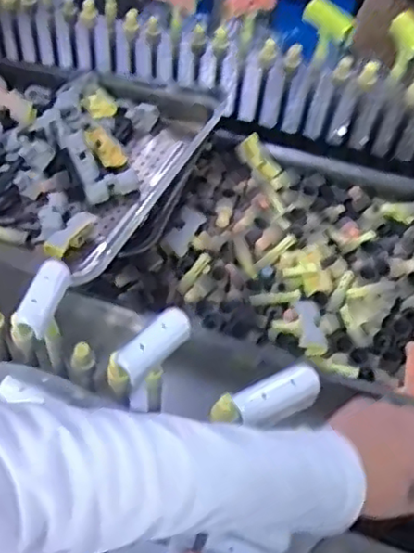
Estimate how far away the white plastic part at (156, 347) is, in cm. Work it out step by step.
Endpoints: (123, 370), (186, 314)
True span ≈ 7.7 cm
Span in the image = √((186 − 123)² + (370 − 314)²) = 84 px
Focal length ≈ 620 px
Distance = focal length × true span / span in the image = 620 × 7.7 / 84 = 56.8 cm
